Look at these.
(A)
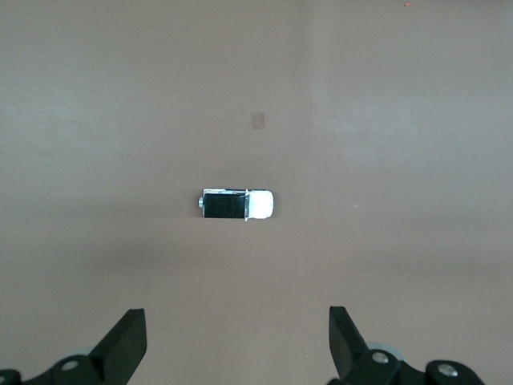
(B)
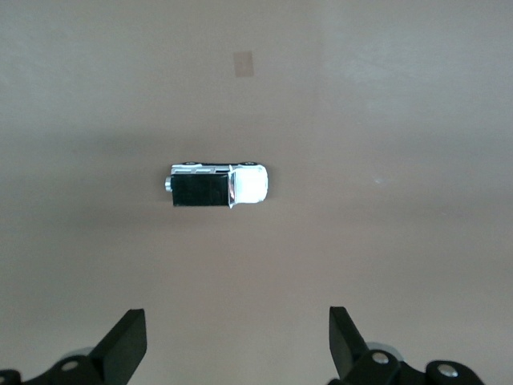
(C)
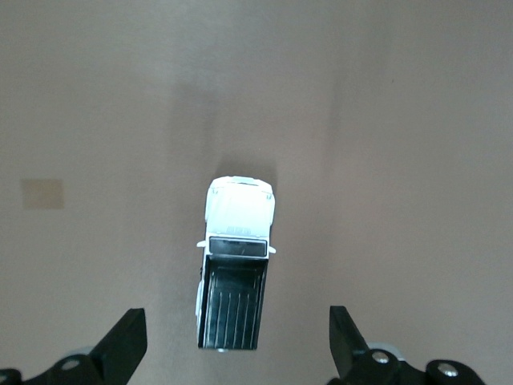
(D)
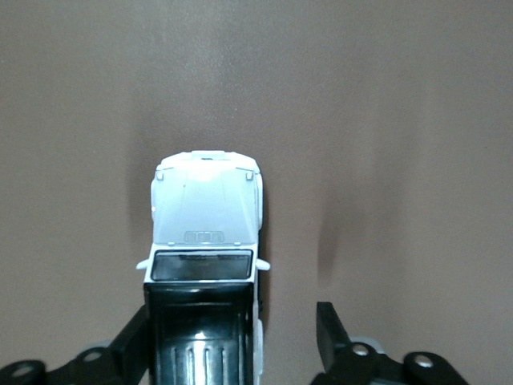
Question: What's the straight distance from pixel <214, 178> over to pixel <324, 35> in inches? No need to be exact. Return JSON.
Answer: {"value_in": 4}

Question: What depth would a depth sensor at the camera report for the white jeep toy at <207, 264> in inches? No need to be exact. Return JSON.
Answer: {"value_in": 5}

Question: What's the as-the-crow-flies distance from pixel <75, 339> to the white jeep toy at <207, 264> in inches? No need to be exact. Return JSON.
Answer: {"value_in": 4}

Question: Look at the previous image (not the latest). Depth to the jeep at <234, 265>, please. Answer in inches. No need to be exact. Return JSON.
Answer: {"value_in": 9}

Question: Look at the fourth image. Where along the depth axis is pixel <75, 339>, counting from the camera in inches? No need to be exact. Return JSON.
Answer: {"value_in": 7}

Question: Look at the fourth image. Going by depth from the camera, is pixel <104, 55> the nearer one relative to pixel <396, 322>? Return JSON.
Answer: {"value": true}

